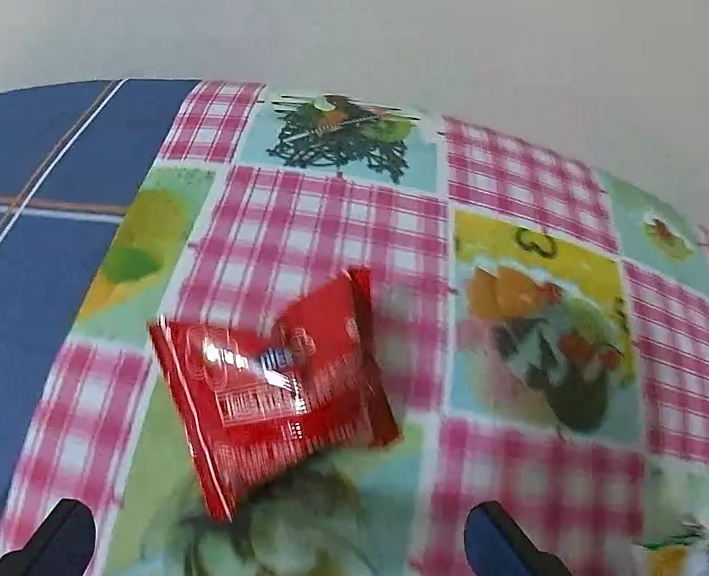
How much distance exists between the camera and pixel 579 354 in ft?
0.68

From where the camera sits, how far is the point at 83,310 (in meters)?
0.18

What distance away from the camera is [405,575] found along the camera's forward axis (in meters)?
0.14

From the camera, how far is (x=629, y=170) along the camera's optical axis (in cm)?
30.5

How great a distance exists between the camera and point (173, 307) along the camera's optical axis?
0.618ft

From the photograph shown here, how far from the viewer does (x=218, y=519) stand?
0.14m

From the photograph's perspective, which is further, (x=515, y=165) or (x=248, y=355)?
(x=515, y=165)

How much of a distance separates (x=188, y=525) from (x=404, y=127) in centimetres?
25.4

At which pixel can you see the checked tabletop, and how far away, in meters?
[519,224], 0.248 meters

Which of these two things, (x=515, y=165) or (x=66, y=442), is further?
(x=515, y=165)

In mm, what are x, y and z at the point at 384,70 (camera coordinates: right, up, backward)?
(26, 152, -289)

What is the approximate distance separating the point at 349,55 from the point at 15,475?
12.28 inches

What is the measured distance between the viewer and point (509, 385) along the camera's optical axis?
0.629ft

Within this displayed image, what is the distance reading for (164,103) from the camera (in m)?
0.28

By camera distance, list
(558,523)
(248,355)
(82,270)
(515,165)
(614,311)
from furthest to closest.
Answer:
(515,165)
(614,311)
(82,270)
(558,523)
(248,355)

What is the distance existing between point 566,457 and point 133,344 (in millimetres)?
199

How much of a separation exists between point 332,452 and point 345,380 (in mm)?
43

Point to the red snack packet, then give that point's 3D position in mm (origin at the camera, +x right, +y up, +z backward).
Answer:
(270, 387), at (-25, -29, -130)

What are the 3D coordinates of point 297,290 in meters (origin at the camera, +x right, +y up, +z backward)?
(-0.025, -0.001, -0.201)
